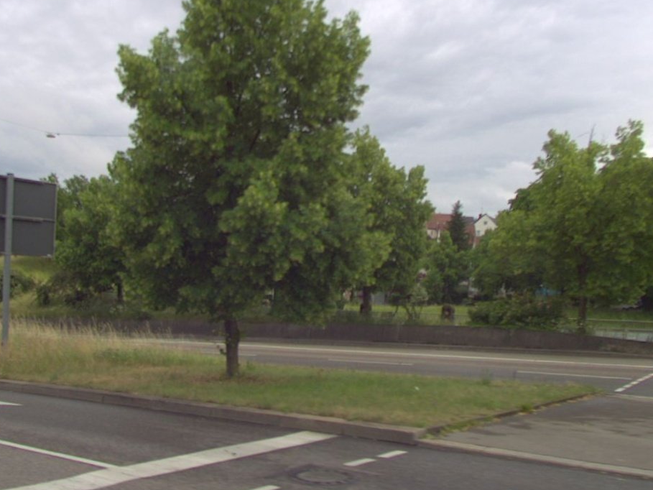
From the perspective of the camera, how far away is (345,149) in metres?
12.8

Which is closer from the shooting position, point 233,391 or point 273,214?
point 273,214

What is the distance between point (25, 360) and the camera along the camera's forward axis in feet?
53.6

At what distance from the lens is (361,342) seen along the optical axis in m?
34.6

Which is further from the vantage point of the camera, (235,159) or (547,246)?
(547,246)

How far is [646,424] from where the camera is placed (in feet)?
36.5

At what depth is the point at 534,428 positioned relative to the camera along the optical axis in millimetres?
10230

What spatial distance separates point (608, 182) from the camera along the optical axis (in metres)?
29.3

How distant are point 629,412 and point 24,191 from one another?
13519 mm

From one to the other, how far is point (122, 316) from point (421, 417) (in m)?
37.8

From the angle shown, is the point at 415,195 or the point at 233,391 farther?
the point at 415,195

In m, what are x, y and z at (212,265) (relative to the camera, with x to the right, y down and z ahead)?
(-2.38, 0.41, 14.71)

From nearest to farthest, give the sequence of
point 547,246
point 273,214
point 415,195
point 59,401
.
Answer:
1. point 273,214
2. point 59,401
3. point 547,246
4. point 415,195

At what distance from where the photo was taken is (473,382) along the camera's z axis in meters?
16.4

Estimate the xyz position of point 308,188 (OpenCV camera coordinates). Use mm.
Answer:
(-333, -938, 12562)

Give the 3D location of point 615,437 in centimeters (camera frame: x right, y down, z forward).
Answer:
(372, 244, 977)

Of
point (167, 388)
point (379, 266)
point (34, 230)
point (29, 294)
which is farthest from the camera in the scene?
point (29, 294)

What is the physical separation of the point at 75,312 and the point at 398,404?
42.8 meters

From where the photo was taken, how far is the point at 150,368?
17.5 metres

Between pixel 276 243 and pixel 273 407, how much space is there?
2.67 meters

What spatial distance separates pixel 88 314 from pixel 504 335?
1129 inches

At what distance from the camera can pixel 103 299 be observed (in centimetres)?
5176

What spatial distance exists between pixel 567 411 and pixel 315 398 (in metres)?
4.36
